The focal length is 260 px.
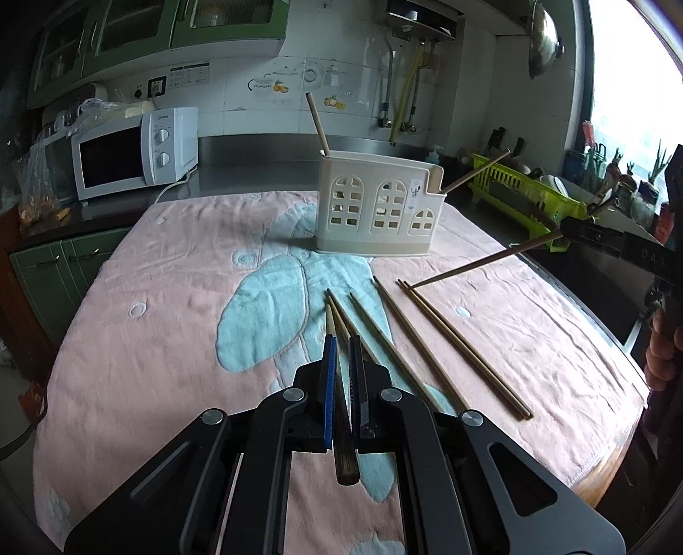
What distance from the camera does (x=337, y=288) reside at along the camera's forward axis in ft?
1.060

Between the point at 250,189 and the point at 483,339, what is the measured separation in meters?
0.627

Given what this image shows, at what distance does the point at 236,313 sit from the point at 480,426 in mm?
257

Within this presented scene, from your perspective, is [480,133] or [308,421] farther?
[480,133]

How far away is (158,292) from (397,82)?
1.244 meters

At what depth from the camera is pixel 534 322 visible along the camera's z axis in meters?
0.311

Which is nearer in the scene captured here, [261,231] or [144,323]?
[144,323]

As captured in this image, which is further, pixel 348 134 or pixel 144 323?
pixel 348 134

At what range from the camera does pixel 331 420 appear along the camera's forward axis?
0.074 m

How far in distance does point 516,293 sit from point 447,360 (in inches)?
8.79

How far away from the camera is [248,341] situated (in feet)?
0.779

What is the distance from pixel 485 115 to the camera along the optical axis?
39.55 inches

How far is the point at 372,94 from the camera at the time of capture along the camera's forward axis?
0.981m

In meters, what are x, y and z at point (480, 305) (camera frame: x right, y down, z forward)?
(0.190, 0.041, 0.331)

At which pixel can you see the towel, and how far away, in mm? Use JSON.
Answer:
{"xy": [170, 299], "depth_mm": 262}

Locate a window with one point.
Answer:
[632, 85]

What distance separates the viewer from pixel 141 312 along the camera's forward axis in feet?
0.773

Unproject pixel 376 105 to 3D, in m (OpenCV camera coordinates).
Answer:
(0.150, -0.783, 1.022)

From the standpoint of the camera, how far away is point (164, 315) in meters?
0.241

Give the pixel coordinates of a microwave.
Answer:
[132,153]
